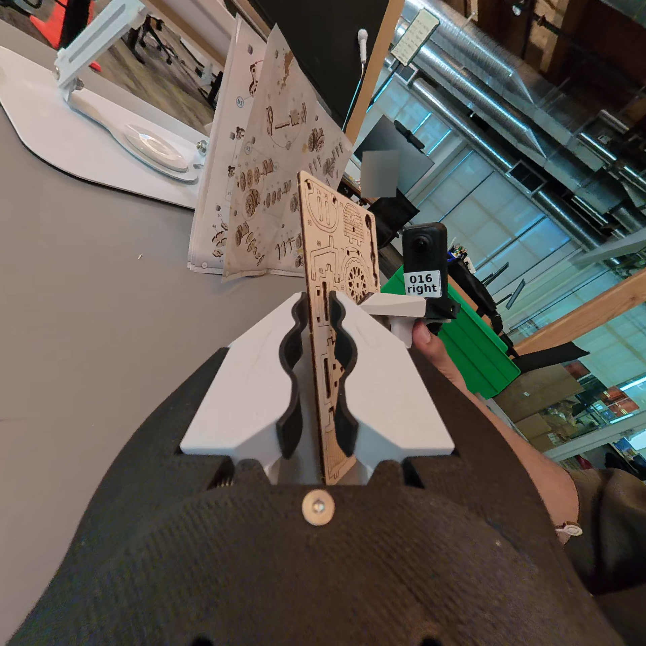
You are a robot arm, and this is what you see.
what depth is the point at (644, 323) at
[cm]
447 centimeters

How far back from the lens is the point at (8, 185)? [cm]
16 centimeters

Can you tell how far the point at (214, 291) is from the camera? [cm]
22 centimeters

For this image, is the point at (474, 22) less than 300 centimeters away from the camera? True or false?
False

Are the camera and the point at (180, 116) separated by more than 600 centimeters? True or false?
False

